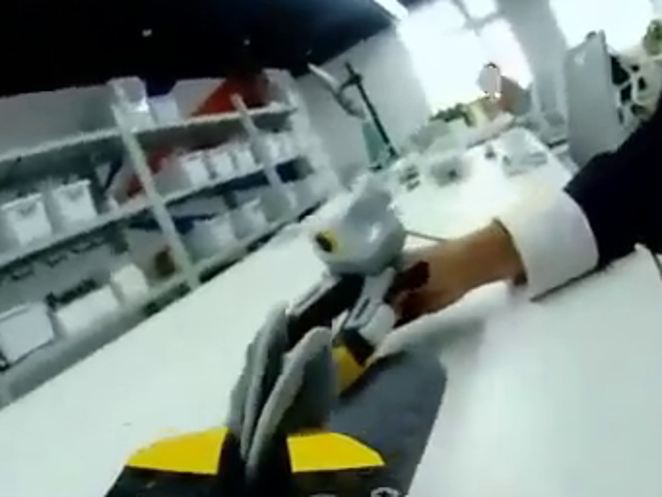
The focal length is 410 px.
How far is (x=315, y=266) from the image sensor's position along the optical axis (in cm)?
96.7

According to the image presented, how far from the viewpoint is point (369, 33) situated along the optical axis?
546.6cm

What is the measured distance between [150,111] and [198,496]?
333.0 cm

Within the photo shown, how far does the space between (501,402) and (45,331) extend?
245.9 cm

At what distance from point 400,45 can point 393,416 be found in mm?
5973

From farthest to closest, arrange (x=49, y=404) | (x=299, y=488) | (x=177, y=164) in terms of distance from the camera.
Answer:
(x=177, y=164), (x=49, y=404), (x=299, y=488)

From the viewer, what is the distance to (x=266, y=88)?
5.185m

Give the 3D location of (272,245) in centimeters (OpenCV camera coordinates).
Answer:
(-23.3, -1.2, 163.9)

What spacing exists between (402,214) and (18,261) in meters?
2.471

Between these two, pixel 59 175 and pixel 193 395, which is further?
pixel 59 175

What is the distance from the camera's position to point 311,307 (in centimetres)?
40.5

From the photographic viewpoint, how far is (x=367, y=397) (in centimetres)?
31.7

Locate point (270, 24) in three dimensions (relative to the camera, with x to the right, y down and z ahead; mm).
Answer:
(-575, -2516, 4099)

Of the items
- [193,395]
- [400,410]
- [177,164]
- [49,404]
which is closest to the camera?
[400,410]

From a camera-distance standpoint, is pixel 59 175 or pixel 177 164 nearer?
pixel 59 175

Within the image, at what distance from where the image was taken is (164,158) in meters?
3.530

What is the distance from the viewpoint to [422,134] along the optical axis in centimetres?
314.3

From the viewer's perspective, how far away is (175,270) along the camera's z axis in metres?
3.237

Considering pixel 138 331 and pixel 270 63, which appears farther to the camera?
pixel 270 63

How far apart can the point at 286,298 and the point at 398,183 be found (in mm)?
1048

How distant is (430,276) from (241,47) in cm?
473.3

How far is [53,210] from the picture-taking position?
195.3 centimetres

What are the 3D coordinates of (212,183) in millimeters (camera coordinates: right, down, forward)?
(-944, -528, 3184)
